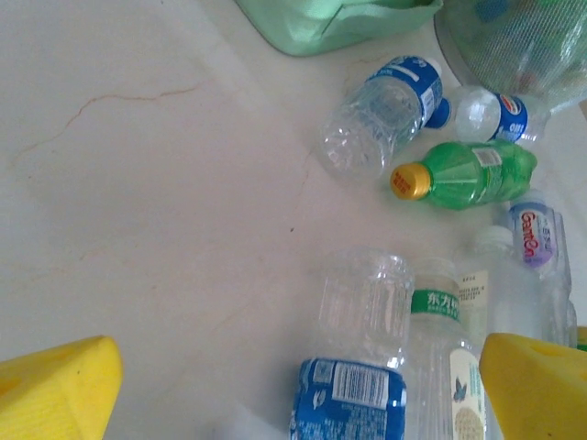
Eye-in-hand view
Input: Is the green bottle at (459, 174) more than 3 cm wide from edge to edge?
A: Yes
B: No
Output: A
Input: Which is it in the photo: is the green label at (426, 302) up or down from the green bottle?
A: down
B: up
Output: A
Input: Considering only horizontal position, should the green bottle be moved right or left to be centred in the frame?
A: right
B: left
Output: B
